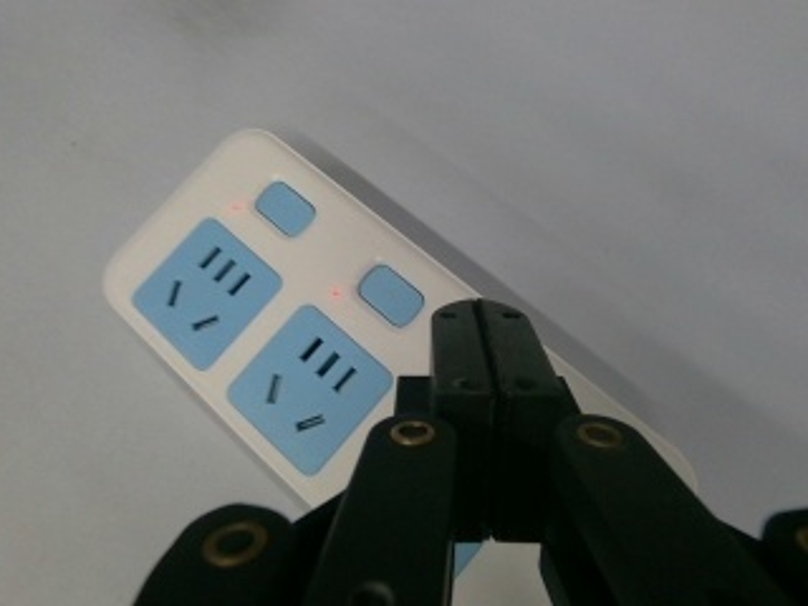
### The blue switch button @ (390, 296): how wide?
Something like 1.1 centimetres.

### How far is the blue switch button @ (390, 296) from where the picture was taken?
Somewhere near 14.9 centimetres.

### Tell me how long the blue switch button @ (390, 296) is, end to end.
About 1.8 centimetres, I think.

